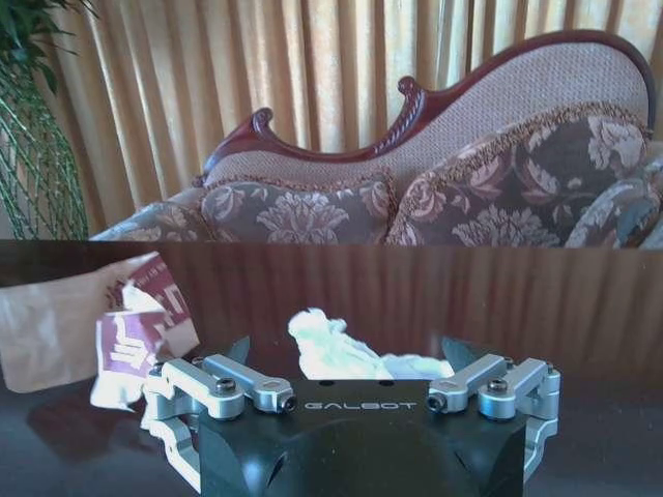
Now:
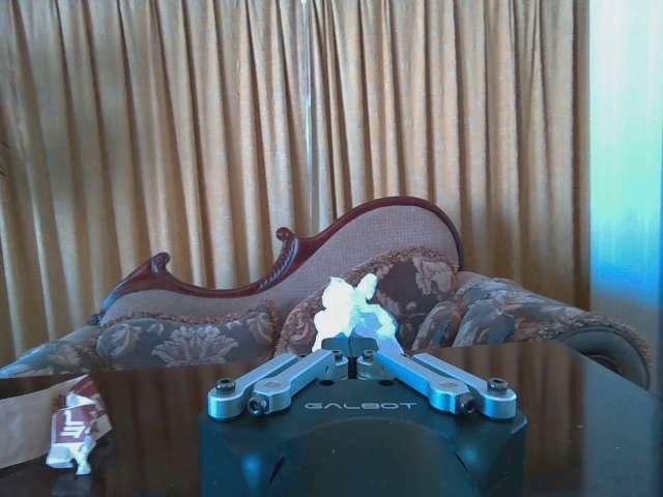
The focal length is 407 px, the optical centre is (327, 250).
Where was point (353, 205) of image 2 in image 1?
[496, 50]
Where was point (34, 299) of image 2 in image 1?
[145, 159]
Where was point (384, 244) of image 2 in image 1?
[543, 100]
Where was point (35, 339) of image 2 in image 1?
[149, 197]
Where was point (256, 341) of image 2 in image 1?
[370, 214]
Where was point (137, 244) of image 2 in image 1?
[238, 100]
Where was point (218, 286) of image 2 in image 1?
[324, 149]
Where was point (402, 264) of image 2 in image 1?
[571, 126]
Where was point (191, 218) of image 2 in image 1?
[294, 70]
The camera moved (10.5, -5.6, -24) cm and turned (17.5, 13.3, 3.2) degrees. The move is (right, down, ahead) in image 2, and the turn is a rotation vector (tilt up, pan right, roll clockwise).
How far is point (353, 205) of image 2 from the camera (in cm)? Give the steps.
Match in image 1: (496, 50)
Lens distortion: small
Corrected for the turn = (496, 50) rotated by (-17.5, -13.3, -3.2) degrees = (376, 190)
Shift in x = 376 − 353 = 23 px
Pixels from centre = 376 − 327 = 49 px
Depth = (focal length × move right − pixels from centre × move ahead) ÷ shift = (407 × 10.5 − 49 × (-24)) ÷ 23 = (4273.5 − (-1176)) ÷ 23 = 5449.5 ÷ 23 = 236.9 cm
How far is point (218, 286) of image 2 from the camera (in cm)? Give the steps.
Match in image 1: (324, 149)
Lens distortion: small
Corrected for the turn = (324, 149) rotated by (-17.5, -13.3, -3.2) degrees = (226, 278)
Shift in x = 226 − 218 = 8 px, too small to triangulate
Depth ≈ 237.2 cm
